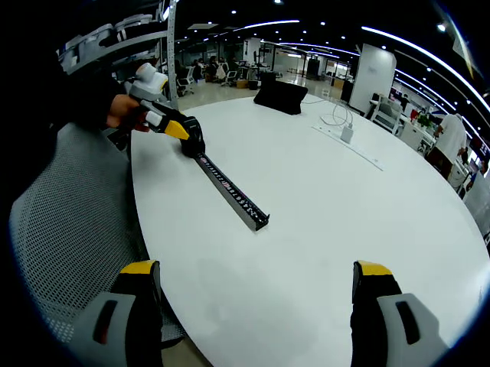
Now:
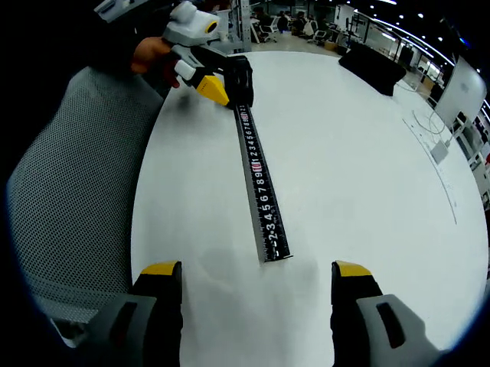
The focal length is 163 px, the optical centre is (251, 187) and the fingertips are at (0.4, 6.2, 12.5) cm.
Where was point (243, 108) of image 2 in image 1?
[200, 155]
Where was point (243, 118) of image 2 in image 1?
[203, 161]
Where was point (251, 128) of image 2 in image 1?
[212, 166]
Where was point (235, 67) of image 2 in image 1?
[190, 126]
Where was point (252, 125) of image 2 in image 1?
[211, 163]
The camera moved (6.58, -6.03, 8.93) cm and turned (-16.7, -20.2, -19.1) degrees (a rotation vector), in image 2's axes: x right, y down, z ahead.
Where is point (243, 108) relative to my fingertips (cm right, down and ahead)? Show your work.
Same point in image 1: (200, 155)
Lens distortion: small
Without the rotation = (200, 155) rotated by (16.7, 20.2, 19.1) degrees = (279, 97)
Shift in x = 279 - 243 = 36 px
Pixels from centre = 279 - 251 = 28 px
Depth = (focal length * move right - pixels from centre * move ahead) / shift = (163 * 6.58 - 28 * 8.93) / 36 = (1072.54 - 250.04) / 36 = 822.5 / 36 = 22.8 cm
Right of the camera: about -1.2 cm
Down from the camera: about -12.1 cm
From the fingertips = (right, down, depth) - fingertips = (-1.2, -12.1, 22.8) - (0.4, 6.2, 12.5) = (-1.6, -18.3, 10.3) cm
Is that point where the fingertips would close? no
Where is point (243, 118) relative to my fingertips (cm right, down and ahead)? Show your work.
Same point in image 1: (203, 161)
Lens distortion: small
Without the rotation = (203, 161) rotated by (16.7, 20.2, 19.1) degrees = (280, 104)
Shift in x = 280 - 243 = 37 px
Pixels from centre = 280 - 251 = 29 px
Depth = (focal length * move right - pixels from centre * move ahead) / shift = (163 * 6.58 - 29 * 8.93) / 37 = (1072.54 - 258.97) / 37 = 813.57 / 37 = 22.0 cm
Right of the camera: about -1.2 cm
Down from the camera: about -10.0 cm
From the fingertips = (right, down, depth) - fingertips = (-1.2, -10.0, 22.0) - (0.4, 6.2, 12.5) = (-1.6, -16.2, 9.5) cm
Is that point where the fingertips would close? no
